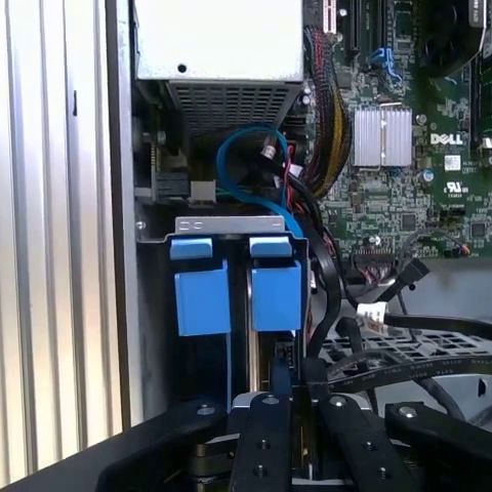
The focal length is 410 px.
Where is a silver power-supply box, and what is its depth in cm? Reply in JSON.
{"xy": [227, 56], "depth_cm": 15.0}
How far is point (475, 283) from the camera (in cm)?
33.4
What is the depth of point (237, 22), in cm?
15.0
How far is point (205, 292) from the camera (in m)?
0.16
